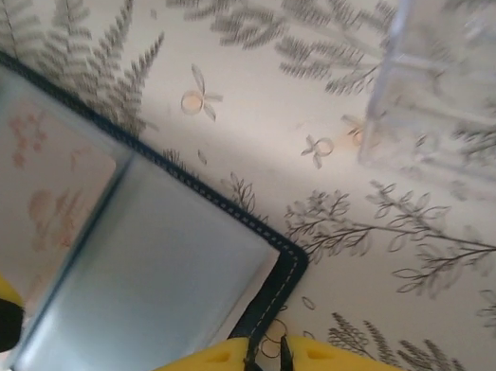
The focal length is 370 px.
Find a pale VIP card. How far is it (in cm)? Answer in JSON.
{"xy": [31, 188], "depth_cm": 13.6}
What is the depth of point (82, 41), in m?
0.151
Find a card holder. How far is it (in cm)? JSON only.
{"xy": [162, 270], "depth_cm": 12.3}
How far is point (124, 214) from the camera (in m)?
0.128
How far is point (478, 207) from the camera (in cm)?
11.3
